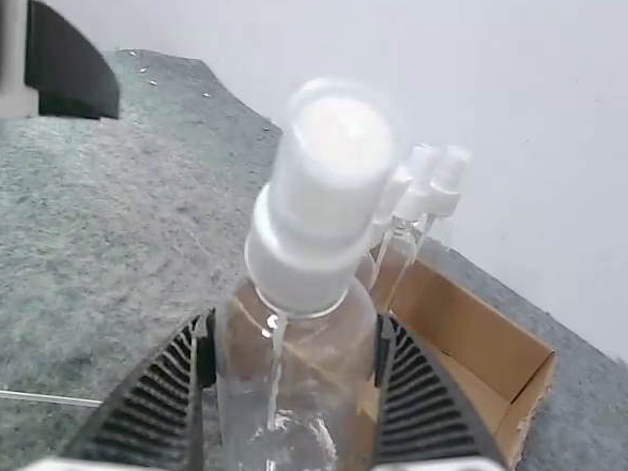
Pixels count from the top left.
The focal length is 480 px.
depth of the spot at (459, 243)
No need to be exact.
52 centimeters.
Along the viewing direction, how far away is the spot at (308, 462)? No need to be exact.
13 centimeters.
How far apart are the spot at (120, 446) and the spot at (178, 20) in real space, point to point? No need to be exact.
71 centimeters.
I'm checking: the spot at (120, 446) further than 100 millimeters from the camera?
No.
